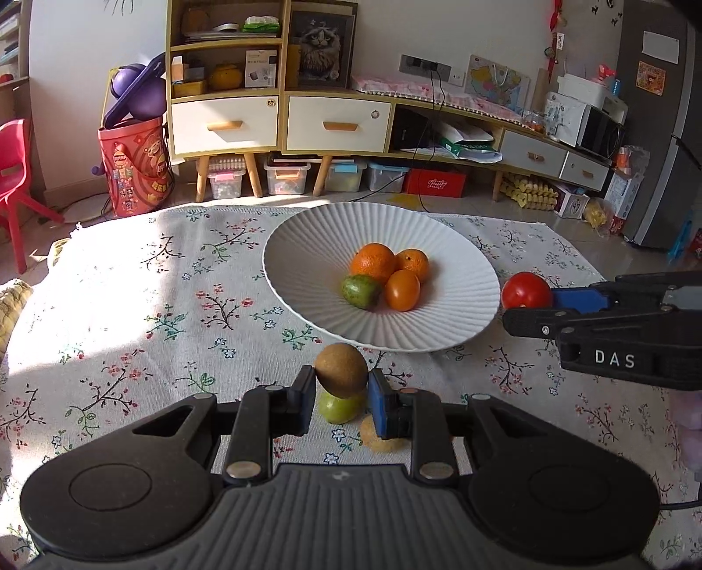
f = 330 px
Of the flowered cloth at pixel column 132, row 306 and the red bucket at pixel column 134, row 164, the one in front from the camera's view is the flowered cloth.
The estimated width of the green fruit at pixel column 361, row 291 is 32 millimeters.
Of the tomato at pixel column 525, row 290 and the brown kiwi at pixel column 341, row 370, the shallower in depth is the brown kiwi.
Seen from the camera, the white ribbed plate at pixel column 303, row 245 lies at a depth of 303 millimeters.
